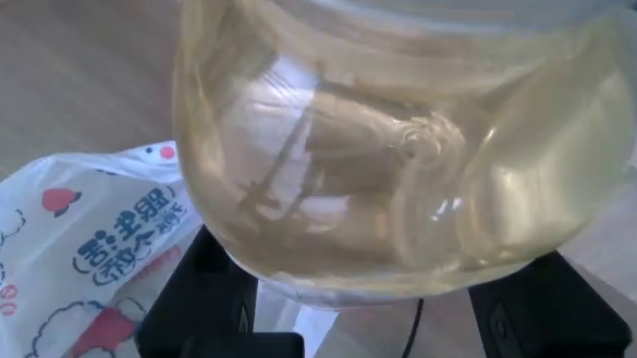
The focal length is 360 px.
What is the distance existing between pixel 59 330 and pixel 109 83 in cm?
30.7

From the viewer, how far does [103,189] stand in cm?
33.8

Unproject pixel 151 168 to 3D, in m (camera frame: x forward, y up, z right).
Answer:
(0.352, 0.011, -0.164)

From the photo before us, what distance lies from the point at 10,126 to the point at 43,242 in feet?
0.58

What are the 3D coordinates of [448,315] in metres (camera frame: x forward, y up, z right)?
(0.381, -0.147, 0.140)

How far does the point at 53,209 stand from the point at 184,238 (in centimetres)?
11.4

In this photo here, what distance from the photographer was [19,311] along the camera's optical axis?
27.0 centimetres

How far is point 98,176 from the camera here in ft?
1.10

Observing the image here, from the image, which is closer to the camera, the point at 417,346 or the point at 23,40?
the point at 417,346

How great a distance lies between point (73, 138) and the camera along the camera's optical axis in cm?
40.0

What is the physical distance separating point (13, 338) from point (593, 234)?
1.829 ft

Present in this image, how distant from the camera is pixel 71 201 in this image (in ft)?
1.05

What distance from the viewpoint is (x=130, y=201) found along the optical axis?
353 mm

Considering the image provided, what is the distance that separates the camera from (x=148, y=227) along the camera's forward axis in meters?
0.35

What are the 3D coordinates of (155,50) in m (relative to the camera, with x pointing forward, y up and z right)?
(0.509, 0.184, -0.233)

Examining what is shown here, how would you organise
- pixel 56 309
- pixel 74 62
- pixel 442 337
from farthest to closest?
pixel 74 62, pixel 442 337, pixel 56 309

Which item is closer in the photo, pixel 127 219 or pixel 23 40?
pixel 127 219

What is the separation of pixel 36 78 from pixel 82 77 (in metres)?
0.05

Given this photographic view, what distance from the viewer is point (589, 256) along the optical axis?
16.34 inches

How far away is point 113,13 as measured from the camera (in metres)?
0.54

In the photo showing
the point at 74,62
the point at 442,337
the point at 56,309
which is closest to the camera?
the point at 56,309

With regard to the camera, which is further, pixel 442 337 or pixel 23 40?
pixel 23 40
